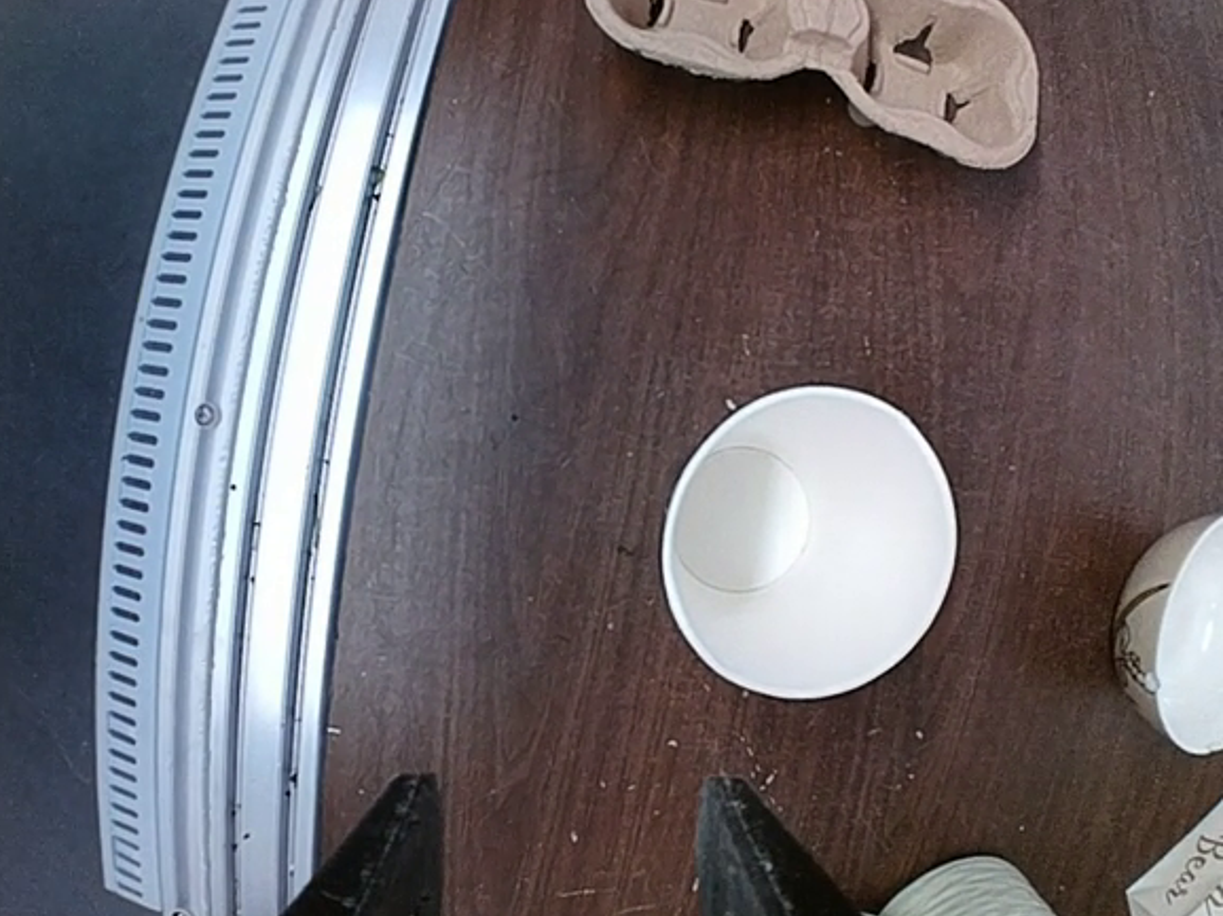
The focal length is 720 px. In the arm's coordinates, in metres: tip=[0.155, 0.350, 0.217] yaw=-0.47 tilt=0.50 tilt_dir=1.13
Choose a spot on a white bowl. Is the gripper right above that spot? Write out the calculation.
White bowl: at (811, 510)
Going straight down, the gripper lands at: (574, 603)
Offset right in the image ≈ 0.099 m
Offset up in the image ≈ 0.037 m
Image right, in the arm's axes = (cos(yaw), sin(yaw)) = (cos(-0.47), sin(-0.47)) = (0.892, -0.453)
Image up, in the arm's axes = (-sin(yaw), cos(yaw)) = (0.453, 0.892)
Move = offset right × image right + offset up × image up = 0.099 × (0.892, -0.453) + 0.037 × (0.453, 0.892) = (0.105, -0.012) m
New position = tip + move = (0.155, 0.350) + (0.105, -0.012) = (0.260, 0.338) m
Distance to move = √(0.105² + (-0.012)²) = 0.106 m
Lined up (within 0.02 m)? 0.106 ≥ 0.02, so no
